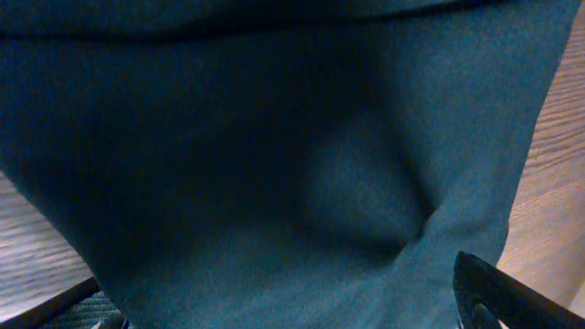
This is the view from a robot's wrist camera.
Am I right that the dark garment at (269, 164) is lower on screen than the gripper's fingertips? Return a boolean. False
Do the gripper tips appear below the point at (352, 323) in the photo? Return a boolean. False
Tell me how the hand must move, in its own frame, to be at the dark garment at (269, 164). Left: 0.7 cm, then up: 2.8 cm, then forward: 2.1 cm
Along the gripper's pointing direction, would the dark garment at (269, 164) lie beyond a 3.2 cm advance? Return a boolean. False
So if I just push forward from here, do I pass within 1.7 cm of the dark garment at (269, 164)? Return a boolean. False
